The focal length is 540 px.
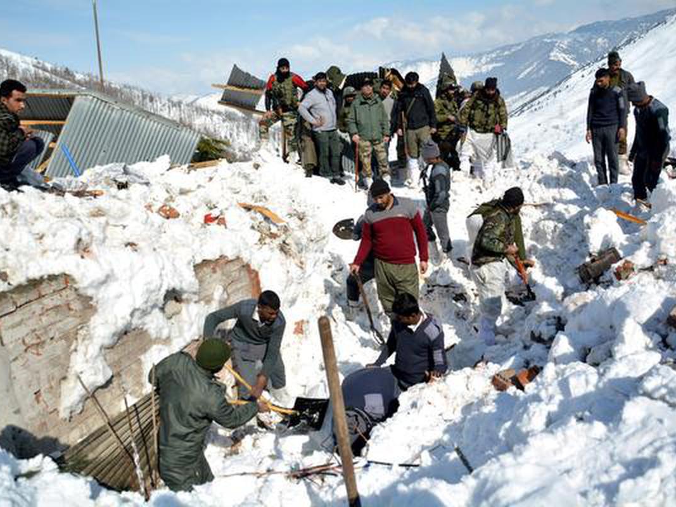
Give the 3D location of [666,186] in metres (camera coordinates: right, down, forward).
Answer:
(4.28, -0.88, 7.19)

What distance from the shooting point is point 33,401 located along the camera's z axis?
400 centimetres

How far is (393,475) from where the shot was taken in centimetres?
386

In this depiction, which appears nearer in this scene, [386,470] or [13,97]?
[386,470]

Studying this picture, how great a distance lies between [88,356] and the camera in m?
4.41

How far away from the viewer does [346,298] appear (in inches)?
299

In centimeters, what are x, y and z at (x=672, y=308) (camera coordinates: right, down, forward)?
(292, 48, 481)

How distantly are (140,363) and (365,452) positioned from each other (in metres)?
2.22

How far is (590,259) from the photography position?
7470 millimetres

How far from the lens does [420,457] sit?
4071 millimetres

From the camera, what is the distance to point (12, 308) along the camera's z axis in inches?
154

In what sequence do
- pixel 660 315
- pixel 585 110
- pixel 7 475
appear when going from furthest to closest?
pixel 585 110 → pixel 660 315 → pixel 7 475

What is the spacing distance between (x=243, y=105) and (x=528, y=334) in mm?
9015

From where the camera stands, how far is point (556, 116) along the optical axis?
26412mm

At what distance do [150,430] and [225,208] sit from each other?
9.13ft

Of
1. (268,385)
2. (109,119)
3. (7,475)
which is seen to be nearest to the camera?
(7,475)

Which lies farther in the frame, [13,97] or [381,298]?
[381,298]

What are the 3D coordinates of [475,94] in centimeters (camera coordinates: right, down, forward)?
(256, -295, 1018)

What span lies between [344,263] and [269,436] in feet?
11.4

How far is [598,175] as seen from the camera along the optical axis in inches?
374

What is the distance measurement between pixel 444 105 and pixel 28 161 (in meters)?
7.90

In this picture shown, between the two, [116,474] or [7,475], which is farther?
[116,474]

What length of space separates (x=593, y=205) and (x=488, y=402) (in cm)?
579
